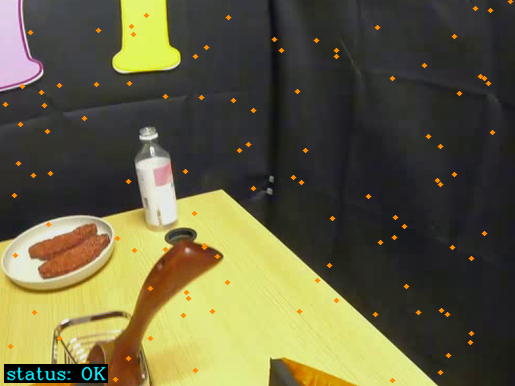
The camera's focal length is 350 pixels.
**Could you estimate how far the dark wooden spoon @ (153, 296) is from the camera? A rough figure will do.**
8 in

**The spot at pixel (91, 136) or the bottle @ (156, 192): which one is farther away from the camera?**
the spot at pixel (91, 136)

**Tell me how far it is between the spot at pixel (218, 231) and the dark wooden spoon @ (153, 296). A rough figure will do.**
15 in

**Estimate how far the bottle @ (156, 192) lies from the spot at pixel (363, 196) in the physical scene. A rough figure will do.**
20 in

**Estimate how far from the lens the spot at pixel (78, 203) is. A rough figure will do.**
27 in

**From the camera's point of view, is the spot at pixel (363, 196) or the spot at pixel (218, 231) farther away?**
the spot at pixel (363, 196)

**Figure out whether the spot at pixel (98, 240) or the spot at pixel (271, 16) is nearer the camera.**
the spot at pixel (98, 240)

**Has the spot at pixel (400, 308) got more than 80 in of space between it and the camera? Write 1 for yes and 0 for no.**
0

